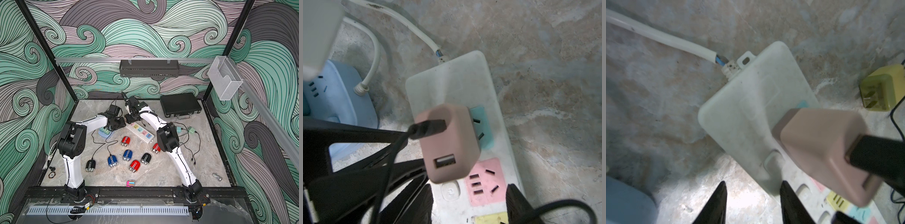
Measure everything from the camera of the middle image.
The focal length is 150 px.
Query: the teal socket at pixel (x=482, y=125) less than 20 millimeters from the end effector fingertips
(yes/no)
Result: No
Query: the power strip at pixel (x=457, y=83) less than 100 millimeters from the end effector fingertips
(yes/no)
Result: Yes
